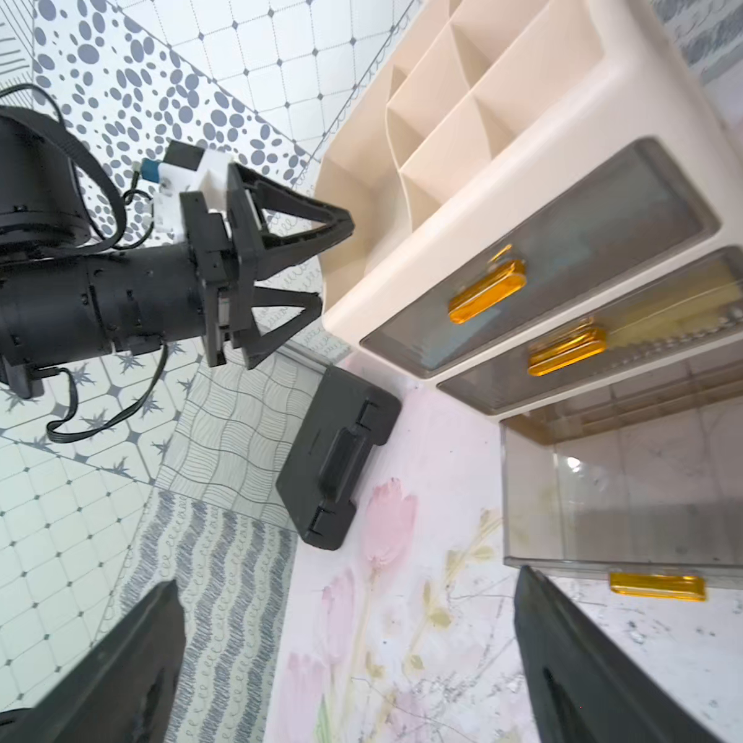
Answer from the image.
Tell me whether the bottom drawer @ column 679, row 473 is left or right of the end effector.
Should be right.

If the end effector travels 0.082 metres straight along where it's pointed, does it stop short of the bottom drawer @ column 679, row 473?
yes

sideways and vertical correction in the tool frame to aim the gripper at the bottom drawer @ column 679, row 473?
It's 0.239 metres to the right and 0.111 metres down in the gripper's frame.

